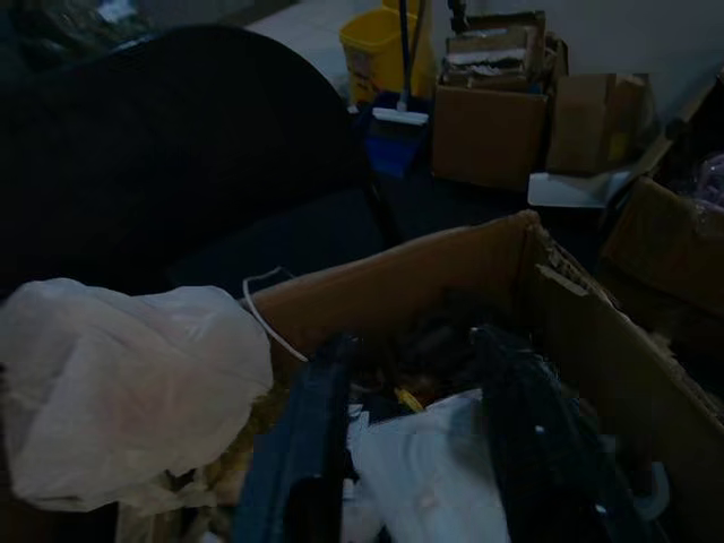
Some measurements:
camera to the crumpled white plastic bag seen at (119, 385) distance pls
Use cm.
Roughly 24.8 cm.
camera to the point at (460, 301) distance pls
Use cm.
Roughly 36.1 cm.
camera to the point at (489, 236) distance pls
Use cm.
Roughly 33.8 cm.
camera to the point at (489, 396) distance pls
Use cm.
Roughly 9.6 cm.
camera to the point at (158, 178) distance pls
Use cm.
Roughly 36.8 cm.
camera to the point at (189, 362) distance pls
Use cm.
Roughly 26.6 cm.
